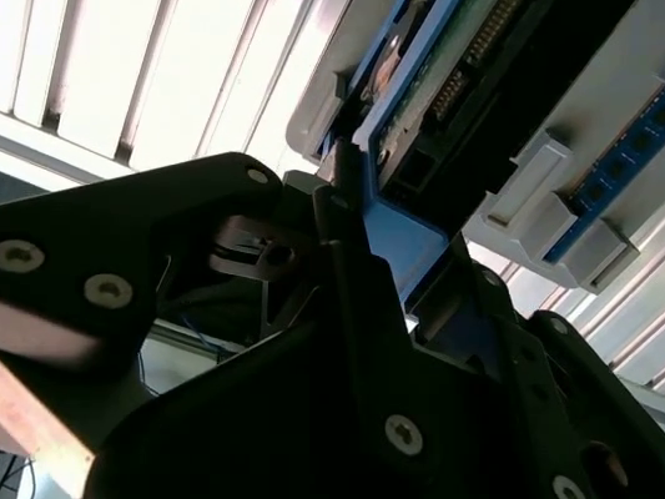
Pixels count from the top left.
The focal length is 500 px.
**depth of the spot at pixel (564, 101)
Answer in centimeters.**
Approx. 24.3 centimeters.

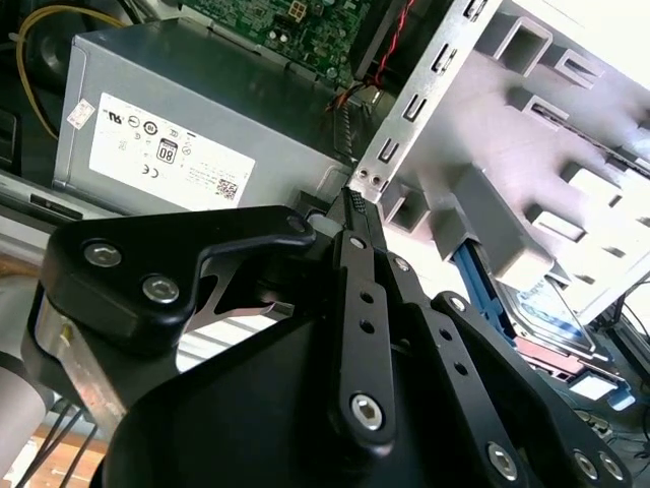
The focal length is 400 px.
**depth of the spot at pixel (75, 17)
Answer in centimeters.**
Approx. 30.1 centimeters.

